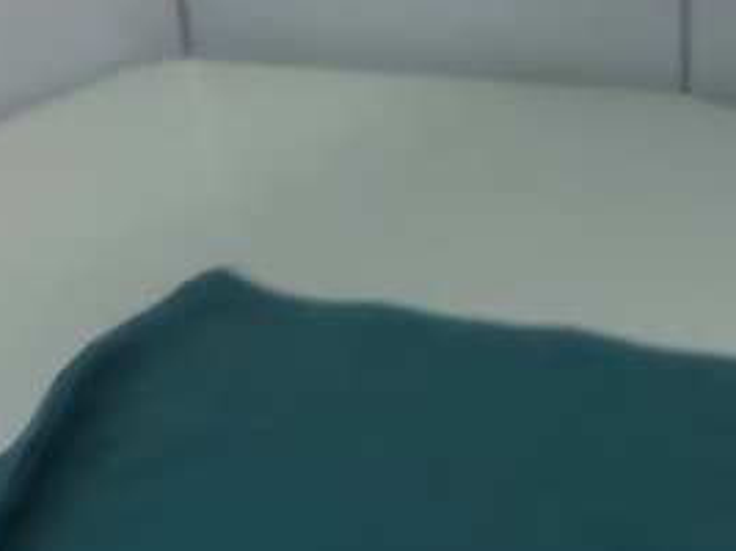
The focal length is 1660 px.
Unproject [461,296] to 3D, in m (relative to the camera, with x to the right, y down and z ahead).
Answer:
(0.040, 0.009, 0.713)

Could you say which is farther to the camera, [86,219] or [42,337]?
[86,219]

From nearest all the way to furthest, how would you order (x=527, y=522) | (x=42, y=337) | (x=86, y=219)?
1. (x=527, y=522)
2. (x=42, y=337)
3. (x=86, y=219)

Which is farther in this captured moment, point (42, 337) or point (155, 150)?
point (155, 150)

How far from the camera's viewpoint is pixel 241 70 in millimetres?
1118

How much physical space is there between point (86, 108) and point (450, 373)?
0.497 meters

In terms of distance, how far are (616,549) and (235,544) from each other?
12.0 cm

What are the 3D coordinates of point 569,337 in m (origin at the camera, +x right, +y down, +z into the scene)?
(0.079, 0.024, 0.656)

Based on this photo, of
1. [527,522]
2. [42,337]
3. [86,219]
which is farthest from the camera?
[86,219]

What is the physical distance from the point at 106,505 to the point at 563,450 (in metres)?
0.157

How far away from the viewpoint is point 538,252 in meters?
0.754

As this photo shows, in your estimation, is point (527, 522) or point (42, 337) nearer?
point (527, 522)

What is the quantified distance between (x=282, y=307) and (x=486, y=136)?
10.04 inches

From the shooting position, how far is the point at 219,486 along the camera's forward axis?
0.567 meters

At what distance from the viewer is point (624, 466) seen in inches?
21.77

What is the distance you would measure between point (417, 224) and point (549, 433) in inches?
9.40

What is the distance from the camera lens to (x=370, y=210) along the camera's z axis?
2.722 feet

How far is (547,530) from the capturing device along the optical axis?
51.9 cm

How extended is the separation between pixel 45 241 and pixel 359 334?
0.222 m

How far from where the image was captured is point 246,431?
0.604m

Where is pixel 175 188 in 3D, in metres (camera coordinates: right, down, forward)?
(-0.103, -0.046, 0.895)

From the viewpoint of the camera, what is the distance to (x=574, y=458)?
561mm

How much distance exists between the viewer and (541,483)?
0.548 metres
